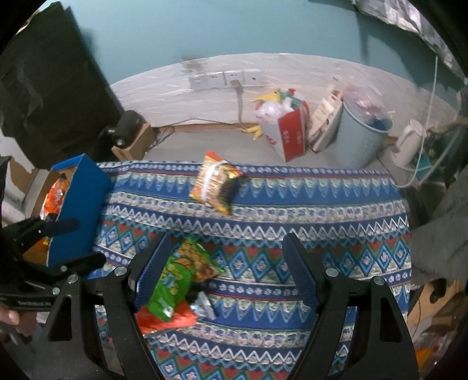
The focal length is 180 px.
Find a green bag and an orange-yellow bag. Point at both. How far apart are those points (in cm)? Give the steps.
Green bag: at (175, 281), depth: about 20.5 cm
Orange-yellow bag: at (216, 183), depth: about 27.6 cm
Offset in the image plane: about 13.7 cm
Depth offset = 27.6 - 20.5 = 7.1 cm
Distance = sqrt(offset in the image plane^2 + depth offset^2) = sqrt(13.7^2 + 7.1^2) = 15.4 cm
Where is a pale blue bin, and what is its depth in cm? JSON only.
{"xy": [361, 134], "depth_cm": 51.2}
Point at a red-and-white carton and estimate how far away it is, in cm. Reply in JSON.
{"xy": [285, 131], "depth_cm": 62.3}
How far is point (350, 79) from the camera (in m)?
0.465
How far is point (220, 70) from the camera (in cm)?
66.5
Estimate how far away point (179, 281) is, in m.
0.207
